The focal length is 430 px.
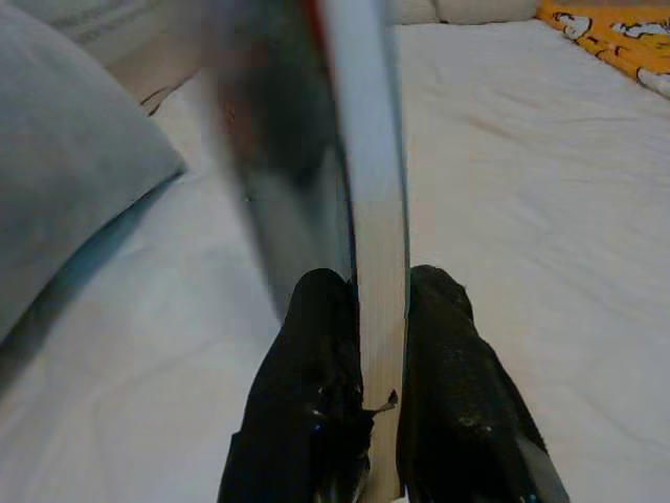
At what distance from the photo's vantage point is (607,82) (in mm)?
663

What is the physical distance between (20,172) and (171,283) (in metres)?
0.122

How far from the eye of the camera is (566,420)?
0.248 metres

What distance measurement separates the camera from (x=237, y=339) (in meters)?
0.285

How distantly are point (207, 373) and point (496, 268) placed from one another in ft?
0.773

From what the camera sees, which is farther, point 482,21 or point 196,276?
point 482,21

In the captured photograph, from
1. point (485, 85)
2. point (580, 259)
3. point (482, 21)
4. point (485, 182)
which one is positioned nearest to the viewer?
point (580, 259)

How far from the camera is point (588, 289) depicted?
32.8 centimetres

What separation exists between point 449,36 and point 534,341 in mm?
767

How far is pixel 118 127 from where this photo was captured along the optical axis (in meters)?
0.336

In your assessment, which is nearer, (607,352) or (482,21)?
(607,352)

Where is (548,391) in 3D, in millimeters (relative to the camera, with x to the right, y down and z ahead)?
(133, 89, 263)

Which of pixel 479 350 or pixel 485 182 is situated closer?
pixel 479 350

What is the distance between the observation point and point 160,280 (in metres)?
0.327

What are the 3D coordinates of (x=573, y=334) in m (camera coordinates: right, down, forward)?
(0.168, 0.061, 0.296)

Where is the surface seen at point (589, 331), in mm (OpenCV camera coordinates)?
(180, 59, 297)

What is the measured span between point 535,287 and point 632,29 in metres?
0.825

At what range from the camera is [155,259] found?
0.346 metres

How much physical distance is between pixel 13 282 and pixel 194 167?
24.3 centimetres

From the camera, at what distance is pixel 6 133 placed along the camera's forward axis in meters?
0.244

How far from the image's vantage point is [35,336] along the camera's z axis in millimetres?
286

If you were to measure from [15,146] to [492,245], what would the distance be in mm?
351

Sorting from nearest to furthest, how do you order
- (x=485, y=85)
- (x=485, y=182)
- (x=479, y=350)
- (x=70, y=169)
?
(x=479, y=350) < (x=70, y=169) < (x=485, y=182) < (x=485, y=85)
